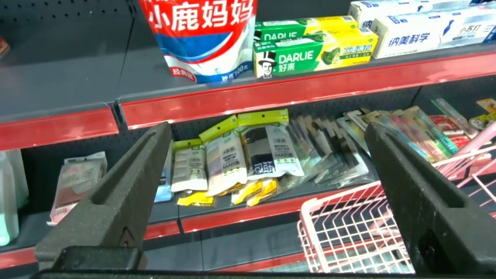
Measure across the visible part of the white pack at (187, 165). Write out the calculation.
Real span ≈ 8.2 cm
Endpoints: (174, 166), (204, 164)
Apparent span = √((204 - 174)² + (166 - 164)²) = 30 px
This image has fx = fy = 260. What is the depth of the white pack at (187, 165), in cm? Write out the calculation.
Distance = focal length × real span / apparent span = 260 × 8.2 / 30 = 71.1 cm
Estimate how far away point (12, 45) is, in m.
0.462
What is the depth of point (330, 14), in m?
0.496
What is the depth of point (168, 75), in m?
0.381
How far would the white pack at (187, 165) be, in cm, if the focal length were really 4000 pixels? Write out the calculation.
Distance = focal length × real span / apparent span = 4000 × 8.2 / 30 = 1093.3 cm
